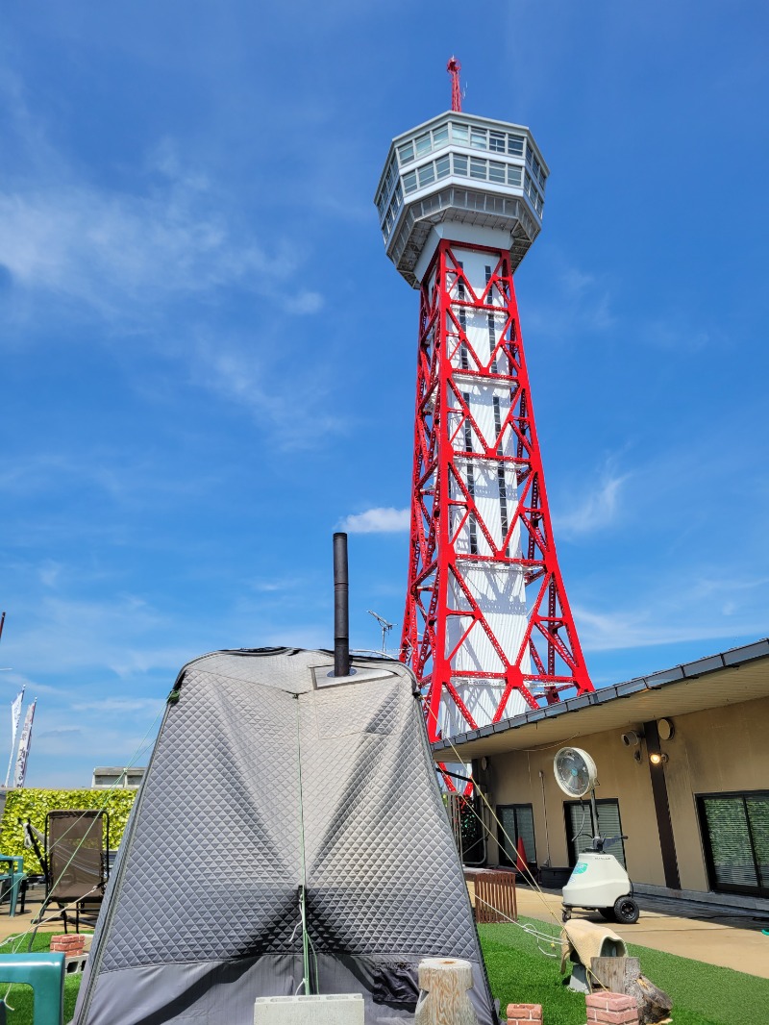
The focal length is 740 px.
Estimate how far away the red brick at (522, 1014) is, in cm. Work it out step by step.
Edge pixels: (506, 1014), (543, 1014)
True span ~ 23.5 cm
Span in pixels = 543 - 506 = 37 px
Depth = focal length * true span / span in pixels = 740 * 23.5 / 37 = 470.0 cm
